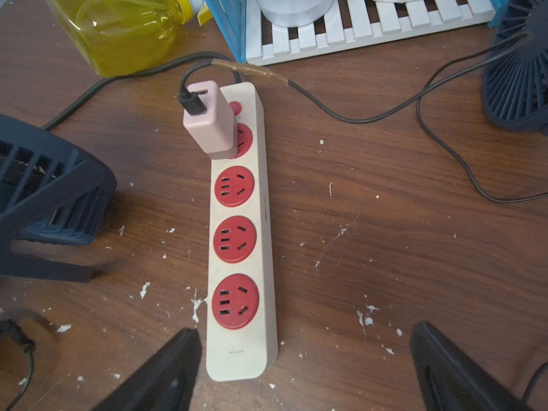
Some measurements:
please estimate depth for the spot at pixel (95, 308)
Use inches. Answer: 9.6
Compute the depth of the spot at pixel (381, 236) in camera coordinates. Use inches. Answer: 7.5
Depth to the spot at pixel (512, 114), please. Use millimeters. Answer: 164
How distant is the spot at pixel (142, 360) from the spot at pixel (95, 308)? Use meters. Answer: 0.073
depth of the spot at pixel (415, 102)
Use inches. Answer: 8.6
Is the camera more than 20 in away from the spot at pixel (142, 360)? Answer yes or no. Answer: no
